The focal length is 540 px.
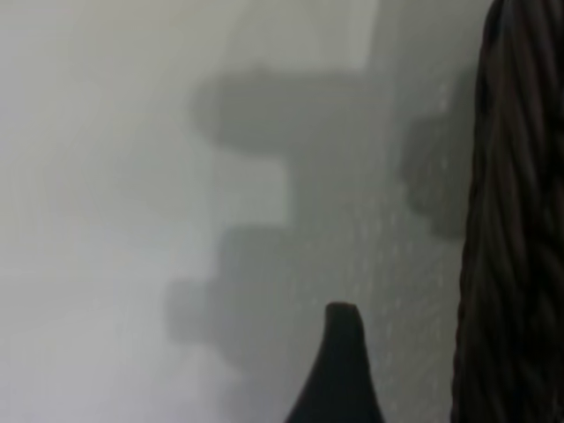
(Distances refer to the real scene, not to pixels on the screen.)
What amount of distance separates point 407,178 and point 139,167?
0.355 feet

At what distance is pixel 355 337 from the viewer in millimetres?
107

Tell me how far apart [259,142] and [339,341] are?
0.13 meters

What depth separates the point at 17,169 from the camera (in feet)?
0.73

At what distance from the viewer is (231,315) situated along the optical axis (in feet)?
0.74

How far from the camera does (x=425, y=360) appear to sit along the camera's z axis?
0.727 feet

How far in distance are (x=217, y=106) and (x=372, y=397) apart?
0.15 m

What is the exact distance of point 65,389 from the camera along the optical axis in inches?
9.13

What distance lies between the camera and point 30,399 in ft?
0.77

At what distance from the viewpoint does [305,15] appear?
211 mm

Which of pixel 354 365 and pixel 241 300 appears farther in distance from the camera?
pixel 241 300

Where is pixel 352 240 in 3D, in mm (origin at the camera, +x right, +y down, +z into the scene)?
(26, 9, 218)

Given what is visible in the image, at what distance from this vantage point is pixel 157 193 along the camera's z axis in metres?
0.22

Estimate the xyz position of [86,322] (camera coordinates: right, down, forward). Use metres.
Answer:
(-0.084, 0.044, 0.228)

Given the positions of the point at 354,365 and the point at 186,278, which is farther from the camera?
the point at 186,278

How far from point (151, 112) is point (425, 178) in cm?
11.3

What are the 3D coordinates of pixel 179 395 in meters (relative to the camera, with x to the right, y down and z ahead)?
(-0.046, 0.075, 0.229)

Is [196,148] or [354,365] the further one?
[196,148]

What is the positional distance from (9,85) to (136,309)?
105mm

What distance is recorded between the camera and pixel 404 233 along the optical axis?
217 millimetres

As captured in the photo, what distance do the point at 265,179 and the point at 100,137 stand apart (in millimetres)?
69
